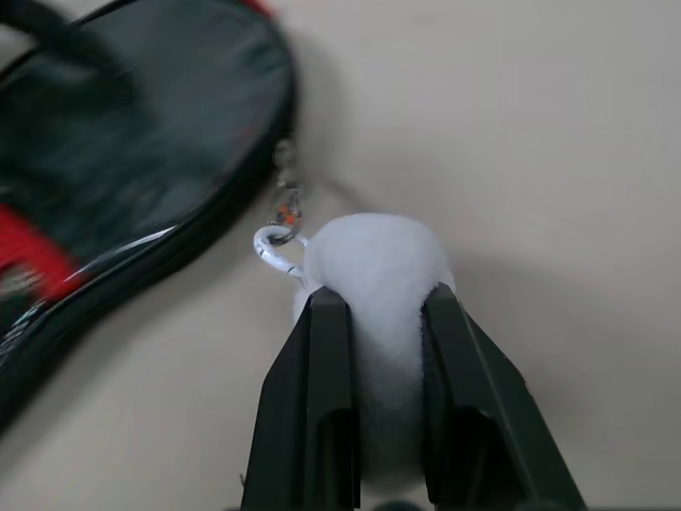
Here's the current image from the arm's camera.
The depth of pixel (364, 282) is 7.6 centimetres.
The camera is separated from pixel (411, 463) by 7.0 centimetres.
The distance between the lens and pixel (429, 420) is 6.6 centimetres.
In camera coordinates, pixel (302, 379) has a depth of 6.3 centimetres.
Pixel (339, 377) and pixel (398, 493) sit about 2.7 centimetres from each other.
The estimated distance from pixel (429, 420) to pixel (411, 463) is 1.0 centimetres.
